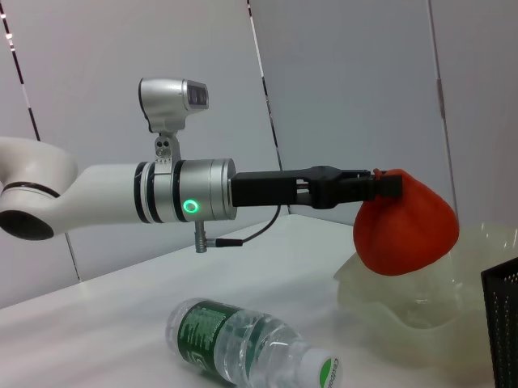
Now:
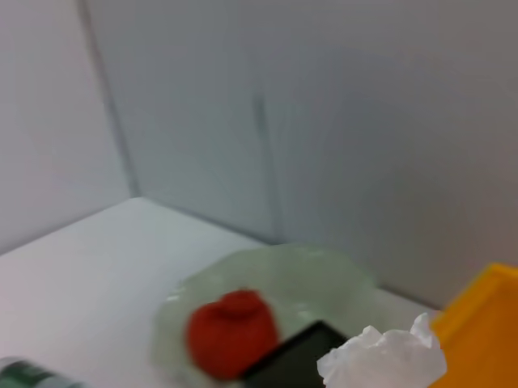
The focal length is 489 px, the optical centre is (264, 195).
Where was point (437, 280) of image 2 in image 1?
out of view
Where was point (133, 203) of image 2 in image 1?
[288, 219]
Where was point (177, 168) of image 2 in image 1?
hidden
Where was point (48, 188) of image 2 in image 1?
hidden
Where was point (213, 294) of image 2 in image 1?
hidden
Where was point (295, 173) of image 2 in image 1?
[483, 157]
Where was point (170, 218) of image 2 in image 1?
[328, 229]
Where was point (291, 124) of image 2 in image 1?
[484, 101]
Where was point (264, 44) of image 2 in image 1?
[456, 21]
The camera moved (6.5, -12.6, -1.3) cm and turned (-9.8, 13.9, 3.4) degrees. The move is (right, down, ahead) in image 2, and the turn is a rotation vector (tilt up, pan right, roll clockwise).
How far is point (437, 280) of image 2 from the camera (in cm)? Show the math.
Same point in image 1: out of view, so can't triangulate
Depth by eye ≈ 50.5 cm
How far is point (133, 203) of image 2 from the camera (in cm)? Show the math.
Same point in image 1: (288, 219)
Lens distortion: small
Without the rotation = (288, 219) rotated by (9.8, -13.9, -3.4) degrees = (167, 136)
Disparity in y = 136 − 203 = -67 px
Pixels from centre = 136 − 195 = -59 px
Depth = (focal length × move down − pixels from centre × move ahead) / disparity = (489 × (-12.6) − (-59) × (-1.3)) / (-67) = (-6161.4 − 76.7) / (-67) = -6238.1 / (-67) = 93.1 cm
